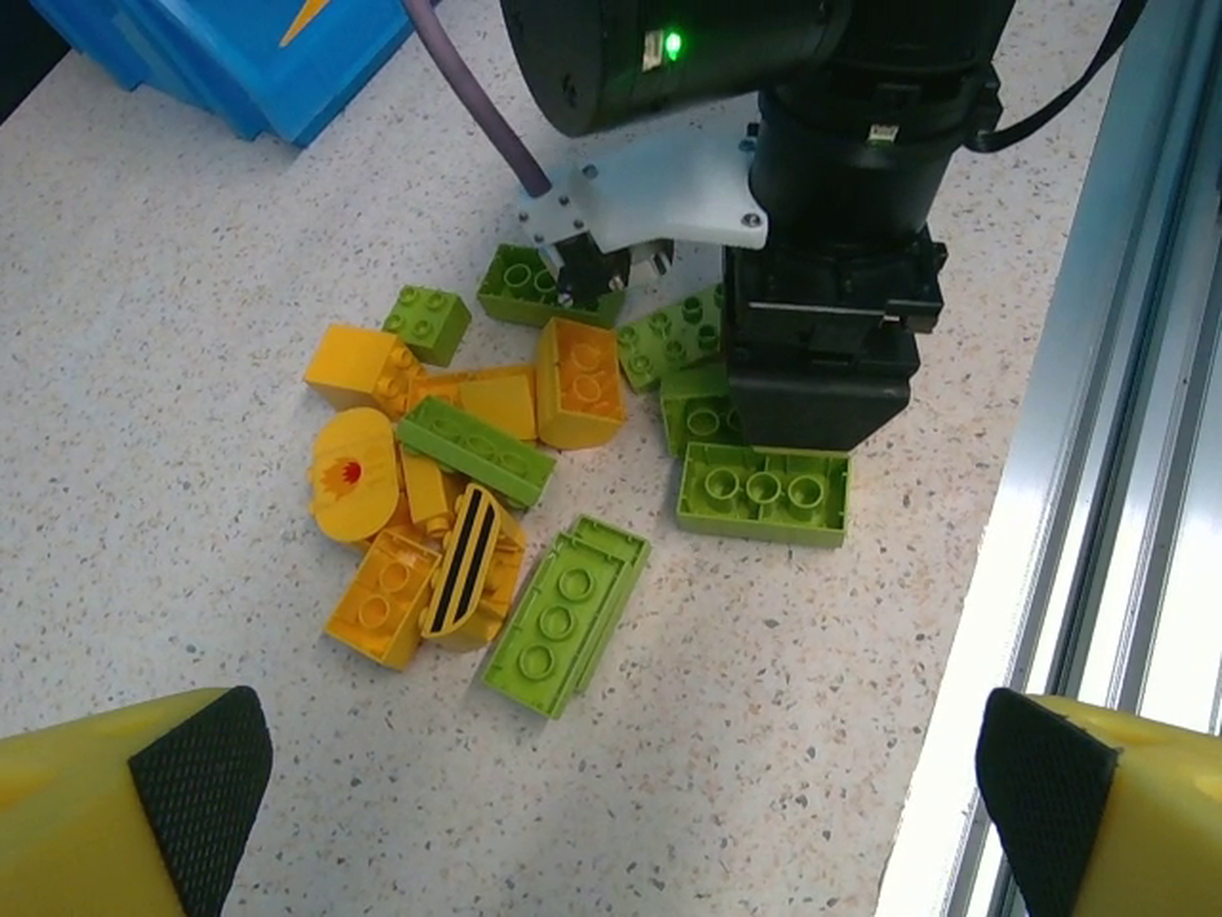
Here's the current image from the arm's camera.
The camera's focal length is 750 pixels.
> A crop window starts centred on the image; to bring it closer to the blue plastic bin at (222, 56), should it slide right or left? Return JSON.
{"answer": "left"}
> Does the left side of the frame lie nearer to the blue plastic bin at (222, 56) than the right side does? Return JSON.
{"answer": "yes"}
